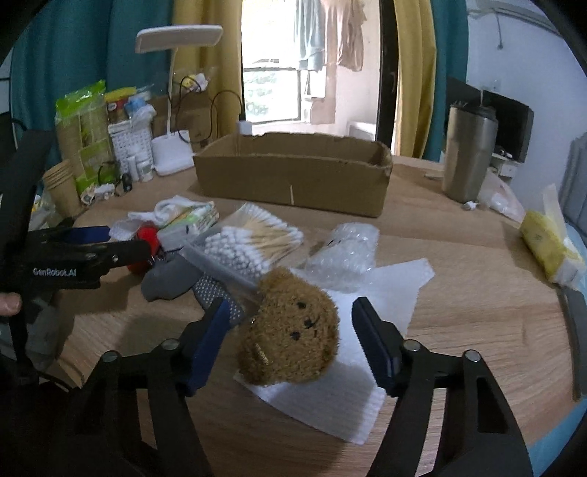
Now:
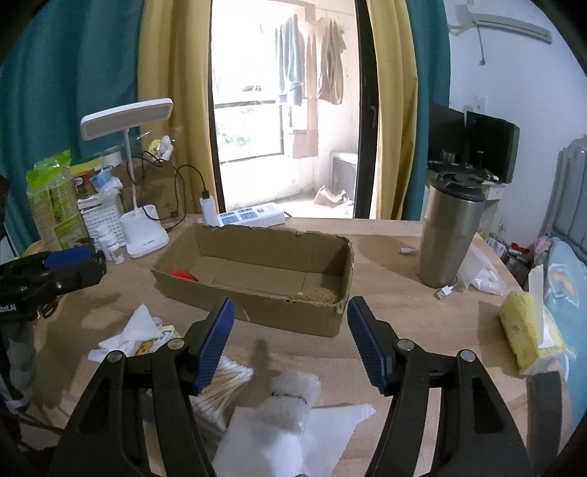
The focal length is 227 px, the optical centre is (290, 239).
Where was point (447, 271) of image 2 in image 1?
[470, 185]
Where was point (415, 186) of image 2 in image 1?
[432, 149]
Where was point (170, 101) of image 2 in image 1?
[220, 28]
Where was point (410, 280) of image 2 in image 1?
[437, 193]
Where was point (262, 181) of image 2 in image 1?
hidden
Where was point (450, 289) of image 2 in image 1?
[474, 204]
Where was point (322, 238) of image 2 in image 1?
[358, 142]
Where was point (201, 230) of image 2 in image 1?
[241, 139]
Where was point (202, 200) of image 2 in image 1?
[238, 121]
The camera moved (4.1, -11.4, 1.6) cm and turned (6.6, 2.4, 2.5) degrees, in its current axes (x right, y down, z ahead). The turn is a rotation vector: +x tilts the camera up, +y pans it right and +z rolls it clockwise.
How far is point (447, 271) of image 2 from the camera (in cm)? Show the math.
Same point in image 1: (470, 185)
Lens distortion: too large to triangulate
Depth by eye ≈ 27.6 cm
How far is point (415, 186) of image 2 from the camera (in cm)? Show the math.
Same point in image 1: (432, 149)
Lens distortion: too large to triangulate
Depth by eye ≈ 94.2 cm
